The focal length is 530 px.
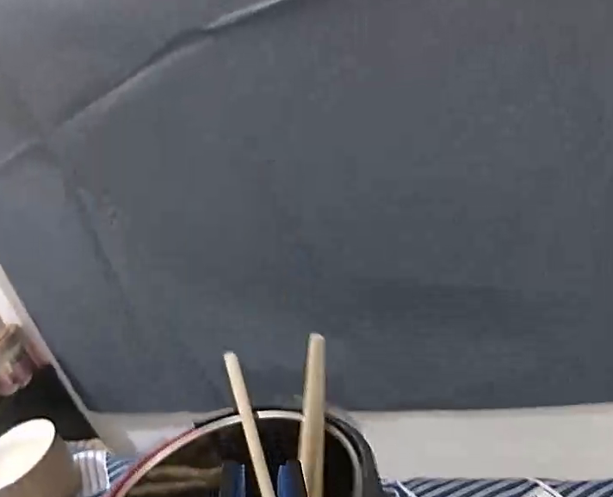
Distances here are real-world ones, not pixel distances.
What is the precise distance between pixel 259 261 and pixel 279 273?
0.055ft

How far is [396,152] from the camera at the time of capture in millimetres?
314

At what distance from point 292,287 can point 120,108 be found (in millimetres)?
186

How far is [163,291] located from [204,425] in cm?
25.4

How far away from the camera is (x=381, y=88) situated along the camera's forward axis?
299mm

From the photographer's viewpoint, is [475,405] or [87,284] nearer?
[475,405]

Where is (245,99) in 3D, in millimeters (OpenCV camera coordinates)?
(-37, -98, 334)

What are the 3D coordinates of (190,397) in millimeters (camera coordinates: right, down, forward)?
(-114, 146, 499)

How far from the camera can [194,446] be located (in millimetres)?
202

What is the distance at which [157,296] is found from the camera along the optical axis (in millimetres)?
450

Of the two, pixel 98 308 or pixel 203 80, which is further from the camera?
pixel 98 308

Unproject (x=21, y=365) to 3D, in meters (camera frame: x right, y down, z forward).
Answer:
(-0.339, 0.131, 0.556)

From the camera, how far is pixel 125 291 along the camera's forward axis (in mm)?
465

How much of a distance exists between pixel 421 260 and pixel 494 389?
11.4 cm

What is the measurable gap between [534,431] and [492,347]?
0.07 meters

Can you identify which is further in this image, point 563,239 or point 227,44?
point 227,44

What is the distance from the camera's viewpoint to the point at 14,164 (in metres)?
0.45

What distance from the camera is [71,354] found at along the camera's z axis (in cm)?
55.5

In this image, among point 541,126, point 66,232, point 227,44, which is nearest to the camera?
point 541,126

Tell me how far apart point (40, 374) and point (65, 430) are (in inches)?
3.07

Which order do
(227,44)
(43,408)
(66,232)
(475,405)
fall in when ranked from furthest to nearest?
1. (43,408)
2. (66,232)
3. (475,405)
4. (227,44)

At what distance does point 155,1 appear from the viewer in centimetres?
32.2

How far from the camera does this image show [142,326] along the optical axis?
0.48 metres
